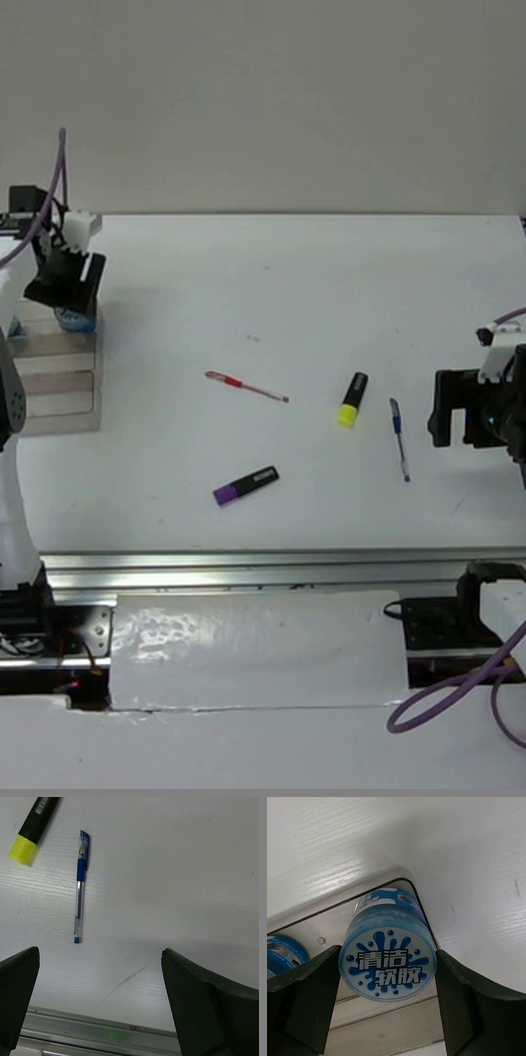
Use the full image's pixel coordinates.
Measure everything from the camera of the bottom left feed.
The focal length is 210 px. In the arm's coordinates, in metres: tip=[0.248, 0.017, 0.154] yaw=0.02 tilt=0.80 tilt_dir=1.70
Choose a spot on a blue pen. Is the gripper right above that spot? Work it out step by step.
Blue pen: at (80, 886)
Going straight down, the gripper lands at: (116, 931)
Offset right in the picture ≈ -0.049 m
Offset up in the picture ≈ 0.061 m
Picture right, in the arm's axes = (cos(yaw), sin(yaw)) = (cos(0.02), sin(0.02)) = (1.000, 0.020)
Picture up, in the arm's axes = (-sin(yaw), cos(yaw)) = (-0.020, 1.000)
Move = offset right · picture right + offset up · picture up = -0.049 · (1.000, 0.020) + 0.061 · (-0.020, 1.000) = (-0.050, 0.060) m
New position = tip + move = (0.248, 0.017) + (-0.050, 0.060) = (0.198, 0.077) m
Length of the move = √((-0.050)² + 0.060²) = 0.078 m
Lined up (within 0.02 m)? 0.078 ≥ 0.02, so no
